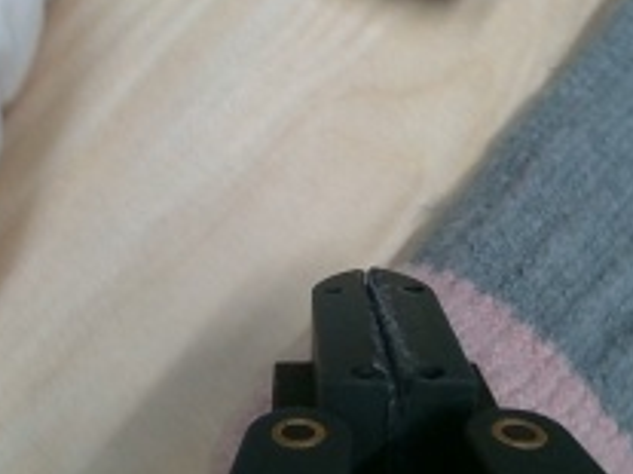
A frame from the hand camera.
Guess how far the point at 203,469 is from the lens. About 11.5 cm from the camera.
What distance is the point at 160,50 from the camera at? Its depth is about 14.5 cm.
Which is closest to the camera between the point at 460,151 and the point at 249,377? The point at 249,377 is closest.
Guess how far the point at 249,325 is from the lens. I'd estimate 12.5 cm.
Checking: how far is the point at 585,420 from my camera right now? Around 12.5 cm.
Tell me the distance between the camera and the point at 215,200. 13.4 cm from the camera.
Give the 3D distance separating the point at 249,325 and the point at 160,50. It comes to 6.4 cm.
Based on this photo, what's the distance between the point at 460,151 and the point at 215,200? 5.4 cm
